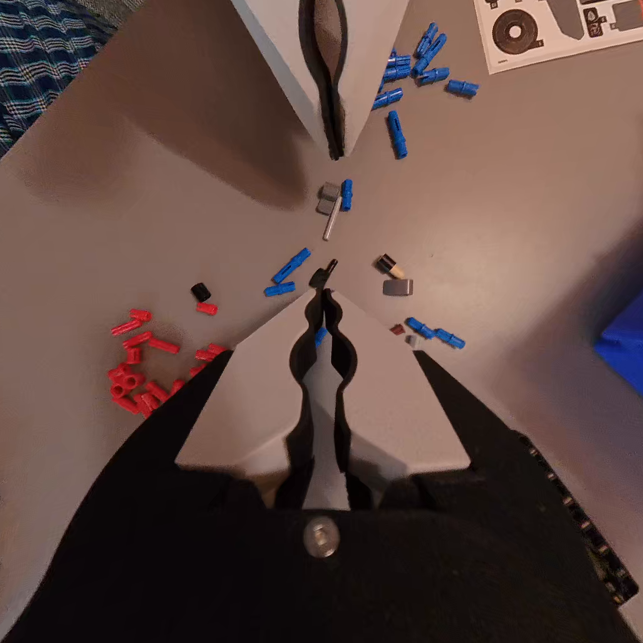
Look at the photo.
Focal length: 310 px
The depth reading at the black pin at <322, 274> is 16.7 cm.
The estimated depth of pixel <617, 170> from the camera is 16.8 cm.
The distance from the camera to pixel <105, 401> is 17.0 cm.
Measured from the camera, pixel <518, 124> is 16.8 cm away.
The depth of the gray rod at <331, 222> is 16.7 cm.
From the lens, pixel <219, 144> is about 16.9 cm away.
